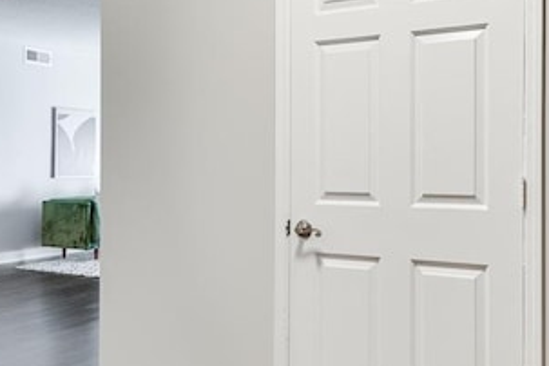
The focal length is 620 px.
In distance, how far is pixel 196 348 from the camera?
8.66 feet

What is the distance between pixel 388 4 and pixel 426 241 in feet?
2.69

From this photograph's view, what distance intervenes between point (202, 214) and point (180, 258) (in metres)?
0.22

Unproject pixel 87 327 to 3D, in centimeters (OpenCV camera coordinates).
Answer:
(-129, 102, 475)

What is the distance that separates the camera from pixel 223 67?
252 centimetres

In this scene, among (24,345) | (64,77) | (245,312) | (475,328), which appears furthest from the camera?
(64,77)

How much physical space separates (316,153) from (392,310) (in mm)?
626

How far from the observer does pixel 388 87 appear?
2080mm

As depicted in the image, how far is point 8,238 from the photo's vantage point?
7.74 m

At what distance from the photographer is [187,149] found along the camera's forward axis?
265cm

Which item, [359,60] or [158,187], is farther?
[158,187]

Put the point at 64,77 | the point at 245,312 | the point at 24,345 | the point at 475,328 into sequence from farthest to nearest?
the point at 64,77 > the point at 24,345 > the point at 245,312 > the point at 475,328

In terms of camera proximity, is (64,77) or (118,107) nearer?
(118,107)

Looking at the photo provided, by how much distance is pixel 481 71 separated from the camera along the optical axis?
6.21 ft

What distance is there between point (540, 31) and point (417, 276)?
89 cm

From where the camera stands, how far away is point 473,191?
1.93 metres

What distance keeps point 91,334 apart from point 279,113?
2.83 meters

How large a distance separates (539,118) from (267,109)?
1.03 meters

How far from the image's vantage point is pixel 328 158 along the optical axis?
224cm

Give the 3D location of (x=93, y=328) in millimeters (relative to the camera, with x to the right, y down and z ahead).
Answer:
(-1242, 1020, 4689)

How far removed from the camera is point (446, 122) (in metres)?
1.96

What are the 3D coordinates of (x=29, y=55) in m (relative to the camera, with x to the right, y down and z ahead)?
(-2.83, -1.52, 7.84)

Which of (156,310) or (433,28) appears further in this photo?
(156,310)
